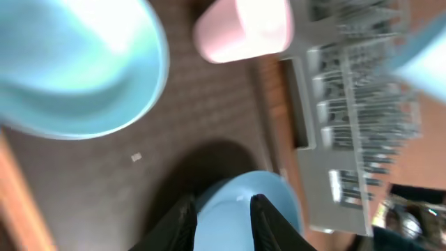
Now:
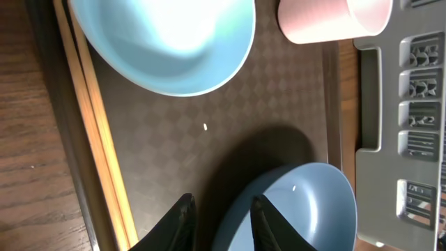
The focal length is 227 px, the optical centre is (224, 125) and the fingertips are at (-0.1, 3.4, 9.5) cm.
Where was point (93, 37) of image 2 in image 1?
out of view
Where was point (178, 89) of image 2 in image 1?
[99, 127]
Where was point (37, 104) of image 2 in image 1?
out of view
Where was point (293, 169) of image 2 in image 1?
[230, 181]
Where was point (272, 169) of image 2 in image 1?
[213, 184]
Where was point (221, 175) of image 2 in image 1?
[162, 200]
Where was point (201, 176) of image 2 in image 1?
[141, 205]
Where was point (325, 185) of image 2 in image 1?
[265, 190]
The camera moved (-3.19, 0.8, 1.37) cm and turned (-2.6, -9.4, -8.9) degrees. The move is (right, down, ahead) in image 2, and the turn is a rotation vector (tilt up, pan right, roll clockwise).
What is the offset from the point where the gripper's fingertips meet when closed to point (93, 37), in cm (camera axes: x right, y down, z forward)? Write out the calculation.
Match in image 1: out of view, so can't triangulate
Depth by eye ~ 12.3 cm
Right of the camera = (x - centre x) * depth / focal length = (93 - 224) * 12.3 / 227 = -7.1 cm
Down from the camera = (y - centre y) * depth / focal length = (37 - 125) * 12.3 / 227 = -4.8 cm
Offset = (right, down, depth) - fingertips = (-7.1, -4.8, 12.3) - (-0.1, 3.4, 9.5) = (-7.0, -8.2, 2.8) cm
Is that point where the fingertips would close? no
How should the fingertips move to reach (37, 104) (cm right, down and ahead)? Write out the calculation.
Match in image 1: out of view, so can't triangulate
Depth by eye ~ 14.8 cm
Right of the camera ~ -12.4 cm
Down from the camera ~ -1.4 cm
Offset = (right, down, depth) - fingertips = (-12.4, -1.4, 14.8) - (-0.1, 3.4, 9.5) = (-12.3, -4.8, 5.3) cm
Is that point where the fingertips would close? no
